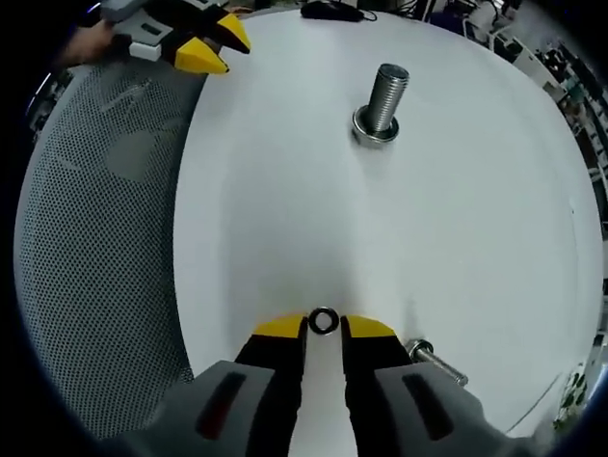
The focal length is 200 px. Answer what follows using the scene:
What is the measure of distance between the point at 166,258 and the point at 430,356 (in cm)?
21.4

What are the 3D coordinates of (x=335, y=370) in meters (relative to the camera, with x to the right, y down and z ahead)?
(0.021, 0.101, 0.117)

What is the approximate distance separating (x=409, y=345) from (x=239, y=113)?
0.246 m

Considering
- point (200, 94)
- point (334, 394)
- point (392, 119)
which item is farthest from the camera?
point (200, 94)

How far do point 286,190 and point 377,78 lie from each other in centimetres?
10.1

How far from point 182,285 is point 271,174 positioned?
11.3 cm

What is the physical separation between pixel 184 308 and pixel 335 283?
4.70 inches

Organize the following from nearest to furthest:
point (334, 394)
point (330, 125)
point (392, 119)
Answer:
point (334, 394) → point (392, 119) → point (330, 125)

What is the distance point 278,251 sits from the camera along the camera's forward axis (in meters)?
0.137

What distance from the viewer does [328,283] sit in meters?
0.131

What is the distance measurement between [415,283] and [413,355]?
5.3 centimetres

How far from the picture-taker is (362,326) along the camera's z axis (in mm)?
91

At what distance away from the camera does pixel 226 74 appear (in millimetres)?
187

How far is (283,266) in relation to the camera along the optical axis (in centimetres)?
13.5

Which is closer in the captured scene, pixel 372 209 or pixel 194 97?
pixel 372 209

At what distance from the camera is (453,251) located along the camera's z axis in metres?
0.128

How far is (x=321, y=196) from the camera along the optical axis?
14.3 centimetres

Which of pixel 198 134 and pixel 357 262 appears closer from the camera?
pixel 357 262

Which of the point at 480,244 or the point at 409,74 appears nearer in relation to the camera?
the point at 480,244

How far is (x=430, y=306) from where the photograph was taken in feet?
0.398

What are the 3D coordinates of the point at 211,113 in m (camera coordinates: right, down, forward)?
(-0.098, -0.119, 0.171)

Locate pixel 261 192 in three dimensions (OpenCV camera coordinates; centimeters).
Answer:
(-3.1, -2.7, 14.7)

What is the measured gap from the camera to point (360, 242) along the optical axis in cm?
13.5
